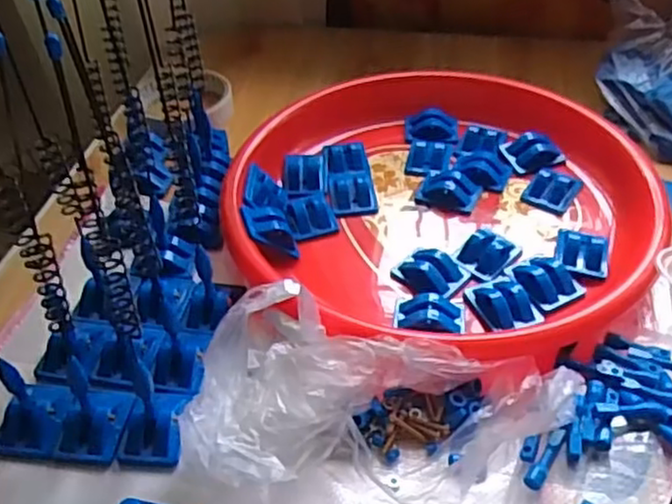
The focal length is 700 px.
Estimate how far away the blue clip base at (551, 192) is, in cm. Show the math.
Edges: (529, 182), (574, 199)
Actual size: about 3.5 cm
Apparent size = sqrt((574 - 529)^2 + (199 - 182)^2) = 48 px
Distance = focal length * actual size / apparent size = 700 * 3.5 / 48 = 51.0 cm
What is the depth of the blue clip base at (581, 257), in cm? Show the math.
Edges: (554, 254), (608, 254)
Actual size: about 3.5 cm
Apparent size = 608 - 554 = 54 px
Distance = focal length * actual size / apparent size = 700 * 3.5 / 54 = 45.4 cm
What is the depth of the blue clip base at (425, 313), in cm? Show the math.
Edges: (395, 310), (464, 315)
Actual size: about 4.3 cm
Apparent size = sqrt((464 - 395)^2 + (315 - 310)^2) = 69 px
Distance = focal length * actual size / apparent size = 700 * 4.3 / 69 = 43.6 cm
